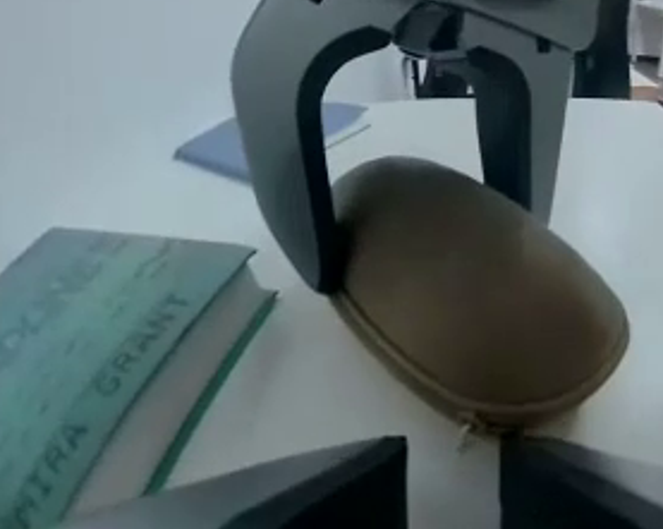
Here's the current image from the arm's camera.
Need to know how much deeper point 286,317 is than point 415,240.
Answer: About 79 mm
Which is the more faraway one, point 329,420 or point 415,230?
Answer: Point 329,420
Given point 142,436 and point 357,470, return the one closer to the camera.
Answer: Point 357,470
